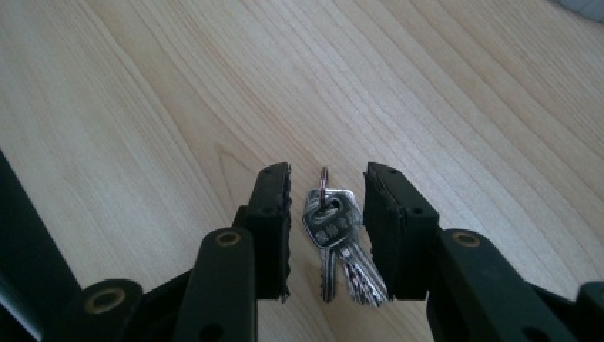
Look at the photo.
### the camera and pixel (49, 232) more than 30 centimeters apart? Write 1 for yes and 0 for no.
0

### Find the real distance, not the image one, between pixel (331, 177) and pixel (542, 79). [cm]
about 10.8 centimeters

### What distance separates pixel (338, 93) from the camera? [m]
about 0.153 meters

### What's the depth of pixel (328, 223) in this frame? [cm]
about 13.7 centimeters

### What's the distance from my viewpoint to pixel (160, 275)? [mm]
about 153 millimeters

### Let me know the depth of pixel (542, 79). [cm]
about 14.3 centimeters

